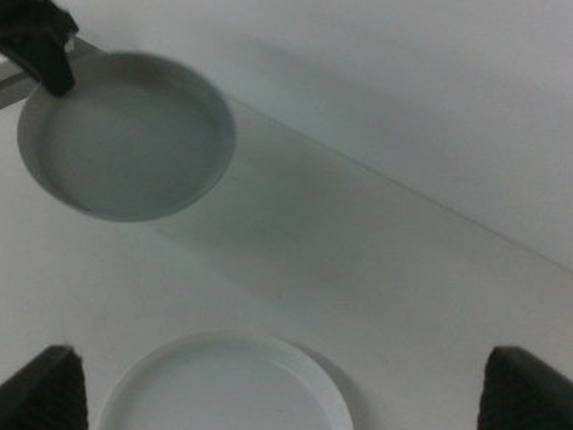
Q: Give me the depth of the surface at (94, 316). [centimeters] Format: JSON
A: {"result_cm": 58.9}
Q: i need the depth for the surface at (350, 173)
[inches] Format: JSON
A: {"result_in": 29.7}
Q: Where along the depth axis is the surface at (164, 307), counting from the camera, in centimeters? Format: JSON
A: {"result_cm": 60.2}
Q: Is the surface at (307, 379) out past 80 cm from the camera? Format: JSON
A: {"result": false}
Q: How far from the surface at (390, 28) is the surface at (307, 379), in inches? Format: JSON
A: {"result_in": 13.1}
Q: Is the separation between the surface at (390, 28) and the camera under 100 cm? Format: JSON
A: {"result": true}
